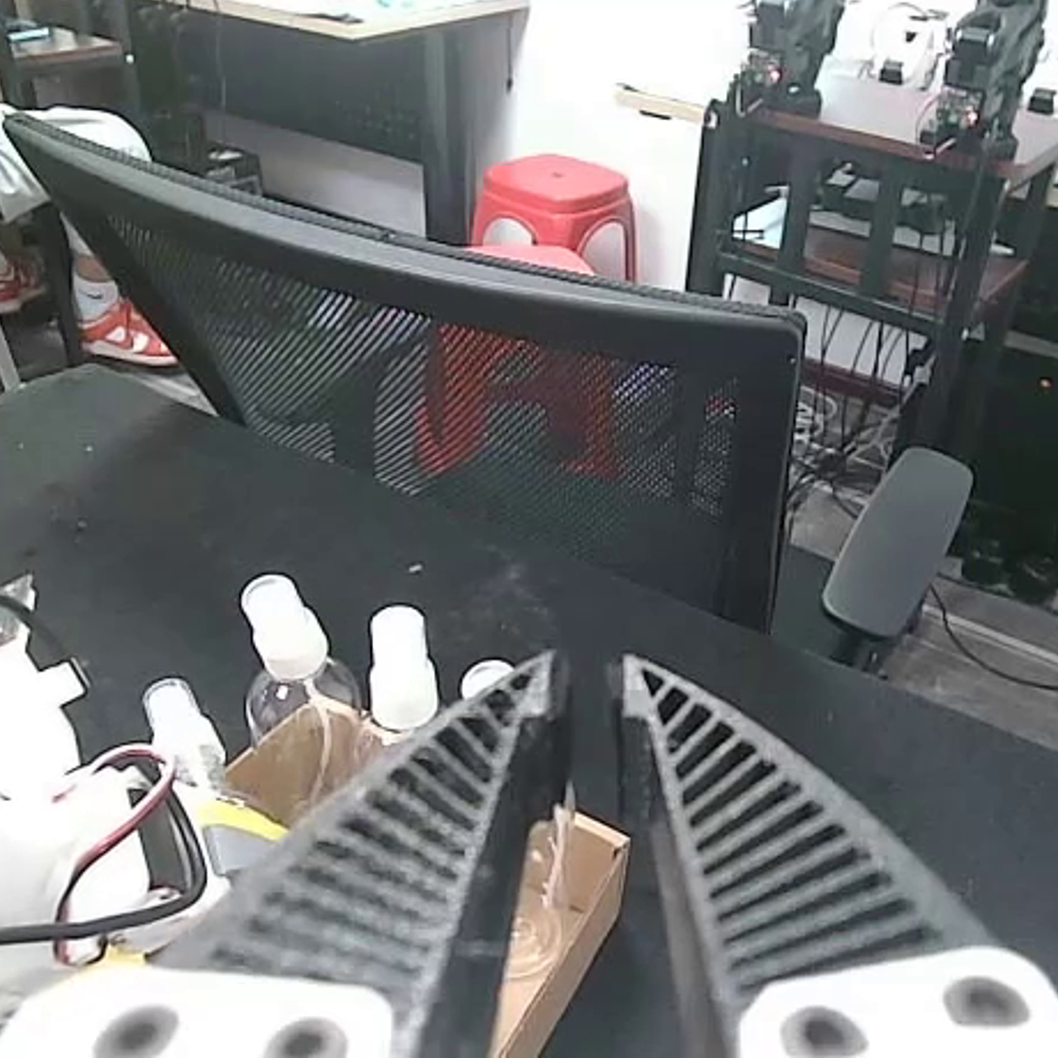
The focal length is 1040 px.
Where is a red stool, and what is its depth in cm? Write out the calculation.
Pixel: (557, 196)
Endpoints: (484, 190), (634, 227)
Size in pixels = √((634 - 484)² + (227 - 190)²) = 154 px
Physical size ≈ 28.2 cm
Distance = focal length × physical size / size in pixels = 1040 × 28.2 / 154 = 190.4 cm
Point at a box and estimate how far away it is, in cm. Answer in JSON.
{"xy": [270, 776], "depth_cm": 35.8}
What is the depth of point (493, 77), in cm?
202.7
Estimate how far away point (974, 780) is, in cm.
46.9
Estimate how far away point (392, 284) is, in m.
0.45
